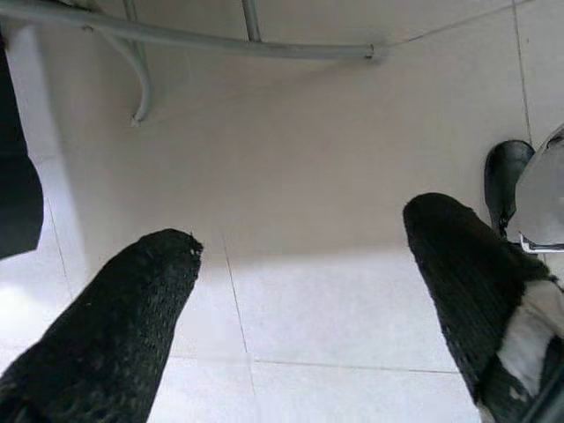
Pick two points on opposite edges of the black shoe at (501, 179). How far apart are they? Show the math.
True span: about 12.4 cm
Opposite edges: (490, 216), (515, 140)
Apparent span = sqrt((515 - 490)^2 + (216 - 140)^2) = 80 px
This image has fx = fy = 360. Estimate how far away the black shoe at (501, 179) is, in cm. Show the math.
Depth = focal length * true span / apparent span = 360 * 12.4 / 80 = 55.8 cm
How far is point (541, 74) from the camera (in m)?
0.54
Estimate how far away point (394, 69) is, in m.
0.62
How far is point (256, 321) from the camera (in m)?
0.82
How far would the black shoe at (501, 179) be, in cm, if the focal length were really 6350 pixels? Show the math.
Depth = focal length * true span / apparent span = 6350 * 12.4 / 80 = 984.2 cm
